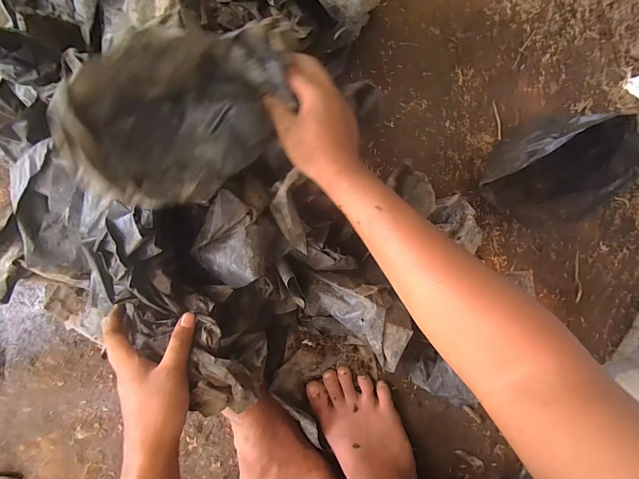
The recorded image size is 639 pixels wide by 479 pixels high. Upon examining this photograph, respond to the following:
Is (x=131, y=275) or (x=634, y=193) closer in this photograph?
(x=131, y=275)

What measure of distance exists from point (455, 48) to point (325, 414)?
638 mm

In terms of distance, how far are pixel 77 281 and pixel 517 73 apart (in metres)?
0.807

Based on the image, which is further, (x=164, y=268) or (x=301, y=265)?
(x=301, y=265)

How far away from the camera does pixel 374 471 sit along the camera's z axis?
1.301 ft

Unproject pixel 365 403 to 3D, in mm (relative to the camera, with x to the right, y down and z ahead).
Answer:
(62, 225, 432)

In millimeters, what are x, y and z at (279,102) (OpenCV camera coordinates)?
(-43, -149, 342)

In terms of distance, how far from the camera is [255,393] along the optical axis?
360 mm

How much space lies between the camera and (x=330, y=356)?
45.9cm

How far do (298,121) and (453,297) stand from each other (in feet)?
0.735

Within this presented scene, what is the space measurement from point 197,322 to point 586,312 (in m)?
0.581

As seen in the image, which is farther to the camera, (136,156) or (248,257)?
(248,257)

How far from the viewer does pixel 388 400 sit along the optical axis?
43.1 cm

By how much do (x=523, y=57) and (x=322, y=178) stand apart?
1.757 ft

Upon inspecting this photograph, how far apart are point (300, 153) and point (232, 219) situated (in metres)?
0.105

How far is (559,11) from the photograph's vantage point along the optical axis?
1.925ft

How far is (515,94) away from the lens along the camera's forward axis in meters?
0.580

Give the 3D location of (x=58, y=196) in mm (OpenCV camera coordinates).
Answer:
(-329, -55, 397)

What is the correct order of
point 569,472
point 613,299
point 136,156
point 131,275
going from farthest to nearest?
point 613,299
point 131,275
point 136,156
point 569,472

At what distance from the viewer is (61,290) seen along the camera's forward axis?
0.474m

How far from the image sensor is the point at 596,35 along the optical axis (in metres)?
0.606

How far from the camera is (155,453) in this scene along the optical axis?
0.896ft

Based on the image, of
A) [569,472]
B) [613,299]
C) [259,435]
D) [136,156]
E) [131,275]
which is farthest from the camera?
[613,299]
